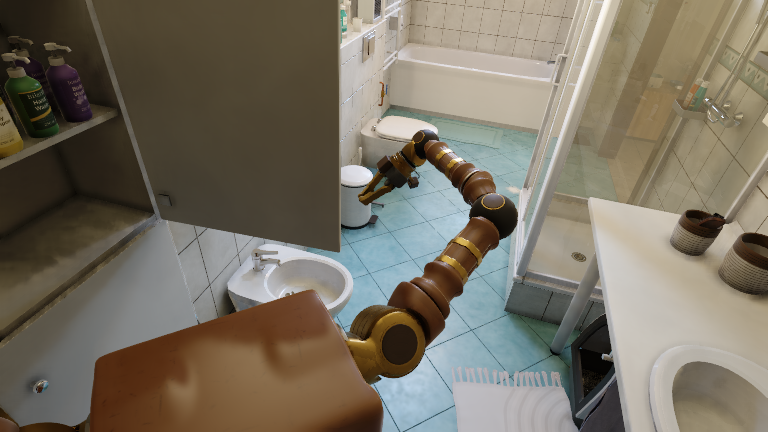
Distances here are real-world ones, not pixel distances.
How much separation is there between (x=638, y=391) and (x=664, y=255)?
65.6cm

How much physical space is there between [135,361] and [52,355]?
2.062 feet

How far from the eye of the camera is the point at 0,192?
1057mm

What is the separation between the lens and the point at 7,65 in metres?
1.010

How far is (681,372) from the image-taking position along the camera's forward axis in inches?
44.96

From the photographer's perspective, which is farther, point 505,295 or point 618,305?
point 505,295

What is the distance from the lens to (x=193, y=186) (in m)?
1.104

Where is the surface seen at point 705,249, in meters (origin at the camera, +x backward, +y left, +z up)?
(-1.500, -1.154, -0.120)

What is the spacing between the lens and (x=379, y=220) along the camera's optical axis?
2.952 metres

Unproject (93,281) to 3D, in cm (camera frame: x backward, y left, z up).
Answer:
(-102.8, 71.5, -16.1)

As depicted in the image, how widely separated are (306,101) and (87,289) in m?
0.709

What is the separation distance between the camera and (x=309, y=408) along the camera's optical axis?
0.501 metres

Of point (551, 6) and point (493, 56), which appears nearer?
point (551, 6)

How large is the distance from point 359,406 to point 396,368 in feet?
0.439

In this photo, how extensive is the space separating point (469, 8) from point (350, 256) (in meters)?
3.277

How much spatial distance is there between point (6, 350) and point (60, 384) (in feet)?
0.625

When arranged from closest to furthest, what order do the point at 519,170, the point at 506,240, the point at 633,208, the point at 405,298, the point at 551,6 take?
the point at 405,298 → the point at 633,208 → the point at 506,240 → the point at 519,170 → the point at 551,6

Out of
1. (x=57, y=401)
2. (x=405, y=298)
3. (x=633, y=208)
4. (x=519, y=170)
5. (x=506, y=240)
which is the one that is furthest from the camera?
(x=519, y=170)

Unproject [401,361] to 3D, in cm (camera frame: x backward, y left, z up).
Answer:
(-63.3, -2.6, -22.0)

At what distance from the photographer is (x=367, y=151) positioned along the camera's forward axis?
10.533 feet

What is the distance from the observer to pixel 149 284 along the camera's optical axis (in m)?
1.217

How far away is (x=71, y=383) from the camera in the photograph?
103.2 centimetres

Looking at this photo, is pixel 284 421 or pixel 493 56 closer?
pixel 284 421
